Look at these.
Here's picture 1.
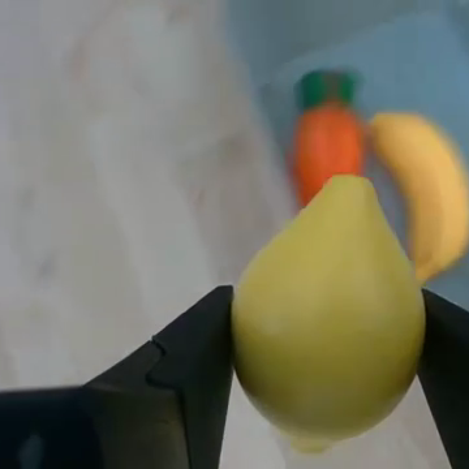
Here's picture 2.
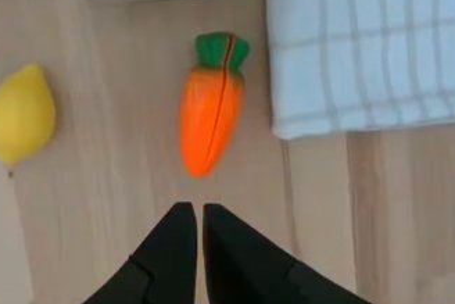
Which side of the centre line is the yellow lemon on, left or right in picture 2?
Left.
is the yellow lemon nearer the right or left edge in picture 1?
Right.
